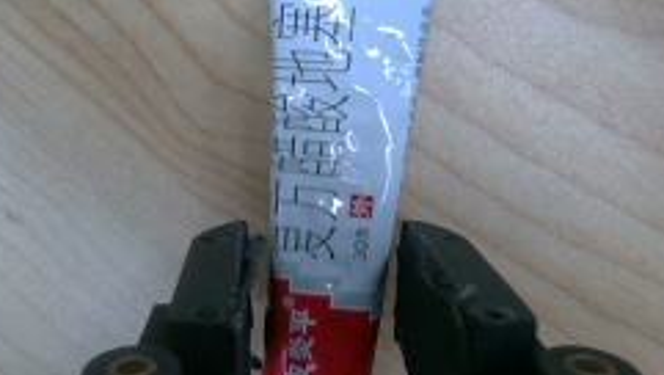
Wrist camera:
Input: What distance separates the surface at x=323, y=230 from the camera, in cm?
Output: 8.6 cm
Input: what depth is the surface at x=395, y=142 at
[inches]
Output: 3.3 in
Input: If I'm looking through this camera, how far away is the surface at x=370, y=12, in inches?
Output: 3.1 in
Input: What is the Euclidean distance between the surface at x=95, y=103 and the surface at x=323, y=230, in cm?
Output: 4.8 cm
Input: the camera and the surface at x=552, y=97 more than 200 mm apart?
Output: no
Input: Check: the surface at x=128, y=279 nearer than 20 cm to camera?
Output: yes
